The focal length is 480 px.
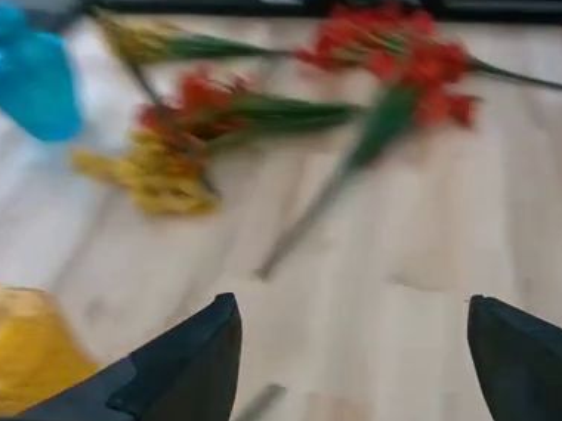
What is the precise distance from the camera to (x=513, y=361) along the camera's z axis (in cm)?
8.2

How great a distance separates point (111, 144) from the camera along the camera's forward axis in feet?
1.691

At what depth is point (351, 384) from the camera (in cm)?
30.2

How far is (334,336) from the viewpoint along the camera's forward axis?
0.328 meters

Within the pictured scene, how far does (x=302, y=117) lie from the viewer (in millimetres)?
482

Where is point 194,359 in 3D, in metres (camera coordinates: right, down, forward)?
(-0.014, 0.024, 0.076)

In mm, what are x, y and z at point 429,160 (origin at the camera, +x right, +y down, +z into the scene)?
(139, -47, 441)

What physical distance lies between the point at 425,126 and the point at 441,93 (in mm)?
36

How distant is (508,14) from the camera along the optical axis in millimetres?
601

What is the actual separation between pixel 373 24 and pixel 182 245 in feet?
1.196

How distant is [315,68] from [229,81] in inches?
4.87

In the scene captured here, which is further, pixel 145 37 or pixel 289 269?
pixel 145 37

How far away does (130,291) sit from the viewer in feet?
1.237

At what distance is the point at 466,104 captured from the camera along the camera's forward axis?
46.9 cm

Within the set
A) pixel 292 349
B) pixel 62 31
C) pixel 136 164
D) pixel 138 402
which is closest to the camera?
pixel 138 402

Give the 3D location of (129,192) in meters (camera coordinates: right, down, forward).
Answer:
(-0.140, -0.016, 0.457)

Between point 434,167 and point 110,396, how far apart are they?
0.410 m

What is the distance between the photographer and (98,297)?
376 mm

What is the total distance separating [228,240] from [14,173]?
25.1cm

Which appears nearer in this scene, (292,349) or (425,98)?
(292,349)

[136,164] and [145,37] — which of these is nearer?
[136,164]

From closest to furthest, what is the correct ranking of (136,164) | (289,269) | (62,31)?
(289,269)
(136,164)
(62,31)

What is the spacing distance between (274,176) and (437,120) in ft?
0.532
